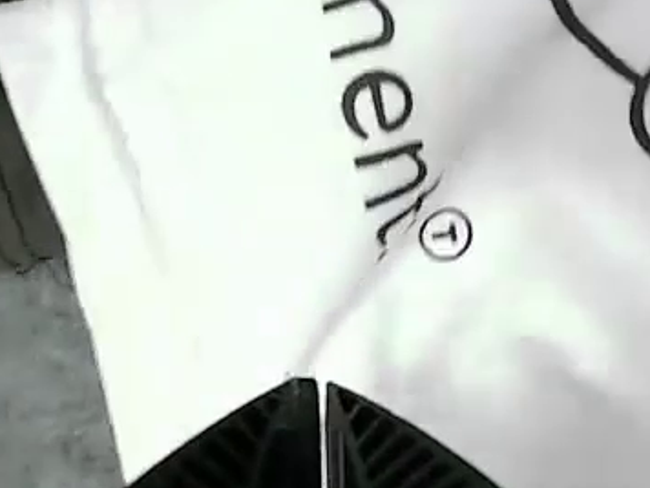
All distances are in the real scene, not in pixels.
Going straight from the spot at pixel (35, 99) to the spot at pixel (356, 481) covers 11 cm.
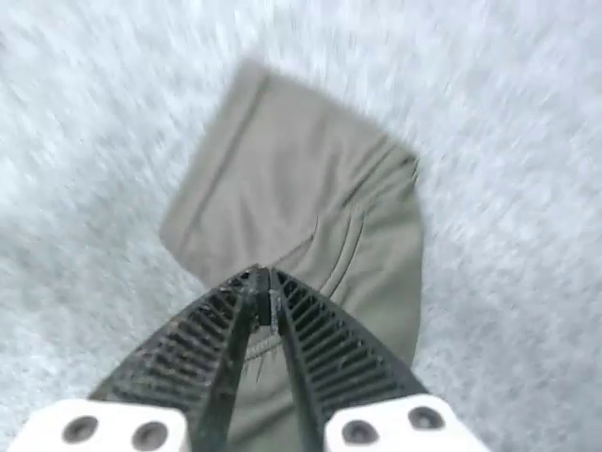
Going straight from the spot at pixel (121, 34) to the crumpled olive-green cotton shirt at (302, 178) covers 15 cm.
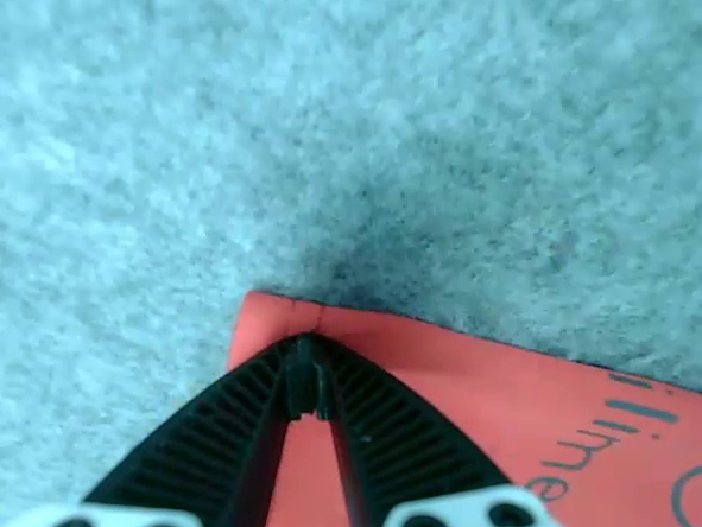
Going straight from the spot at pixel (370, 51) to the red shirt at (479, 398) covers 8 cm.
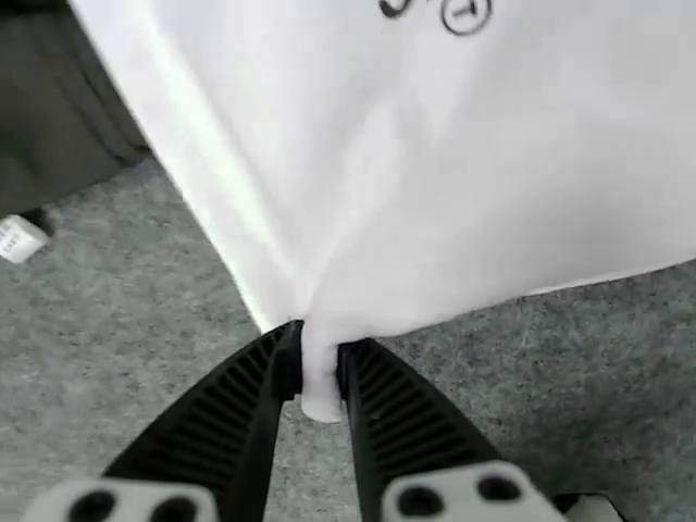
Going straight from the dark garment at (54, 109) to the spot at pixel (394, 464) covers 11 cm.
